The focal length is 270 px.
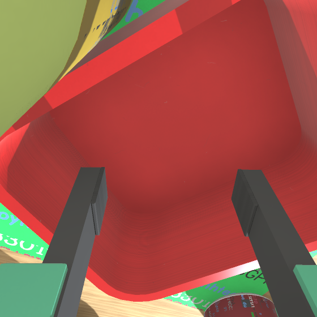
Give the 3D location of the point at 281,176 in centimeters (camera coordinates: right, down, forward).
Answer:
(8.8, 1.3, 19.2)

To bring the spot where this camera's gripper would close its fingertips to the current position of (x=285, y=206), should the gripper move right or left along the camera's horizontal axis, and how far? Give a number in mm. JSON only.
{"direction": "right", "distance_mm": 75}

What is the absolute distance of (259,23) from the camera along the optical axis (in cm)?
15.5

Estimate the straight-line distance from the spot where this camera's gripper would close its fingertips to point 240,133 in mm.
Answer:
82

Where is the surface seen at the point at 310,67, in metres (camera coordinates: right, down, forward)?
(0.073, -0.044, 0.130)

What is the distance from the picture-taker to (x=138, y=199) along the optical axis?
226 mm

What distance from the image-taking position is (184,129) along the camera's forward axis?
191 millimetres

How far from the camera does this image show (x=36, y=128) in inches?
6.40

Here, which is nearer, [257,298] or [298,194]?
[298,194]

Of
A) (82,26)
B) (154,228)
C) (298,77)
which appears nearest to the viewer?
(82,26)

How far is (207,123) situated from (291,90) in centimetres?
5.7

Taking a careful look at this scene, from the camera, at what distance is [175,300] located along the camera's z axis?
312 mm

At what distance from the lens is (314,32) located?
111 millimetres

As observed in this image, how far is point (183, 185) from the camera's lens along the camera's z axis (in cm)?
21.8

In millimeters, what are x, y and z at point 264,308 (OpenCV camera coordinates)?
(113, 160, 289)

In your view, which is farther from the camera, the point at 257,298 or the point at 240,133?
the point at 257,298

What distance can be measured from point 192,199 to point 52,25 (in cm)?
19.9

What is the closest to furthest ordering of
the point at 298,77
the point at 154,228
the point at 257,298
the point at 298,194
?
1. the point at 298,77
2. the point at 298,194
3. the point at 154,228
4. the point at 257,298

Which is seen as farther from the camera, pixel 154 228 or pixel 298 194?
pixel 154 228

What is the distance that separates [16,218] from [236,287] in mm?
238

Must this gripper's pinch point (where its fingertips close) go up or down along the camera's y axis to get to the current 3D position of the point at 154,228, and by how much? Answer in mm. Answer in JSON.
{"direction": "down", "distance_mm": 43}

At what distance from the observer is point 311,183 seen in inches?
6.84

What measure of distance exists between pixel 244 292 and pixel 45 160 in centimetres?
26.3

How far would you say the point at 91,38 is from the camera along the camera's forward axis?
6.3cm

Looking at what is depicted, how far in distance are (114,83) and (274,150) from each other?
0.125m

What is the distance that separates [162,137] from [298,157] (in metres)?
0.099

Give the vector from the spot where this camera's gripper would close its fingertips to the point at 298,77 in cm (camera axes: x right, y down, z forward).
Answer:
(7.2, -5.8, 1.5)
